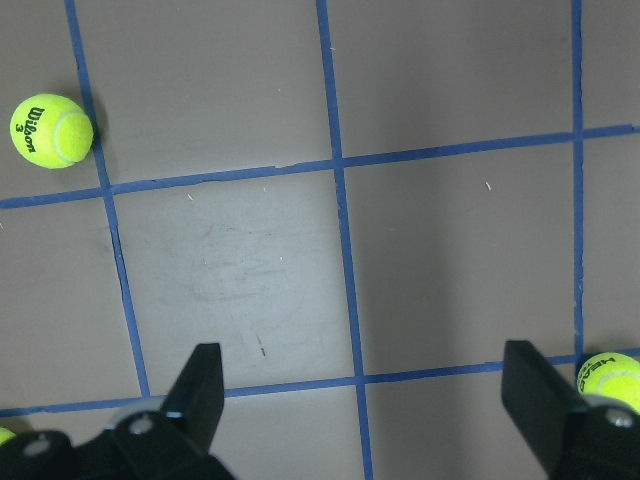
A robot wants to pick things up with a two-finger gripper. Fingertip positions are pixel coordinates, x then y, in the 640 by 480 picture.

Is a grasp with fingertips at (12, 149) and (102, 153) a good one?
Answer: Yes

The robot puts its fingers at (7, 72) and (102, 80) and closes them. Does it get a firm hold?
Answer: No

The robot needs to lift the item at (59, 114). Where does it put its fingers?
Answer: [[53, 83], [59, 178]]

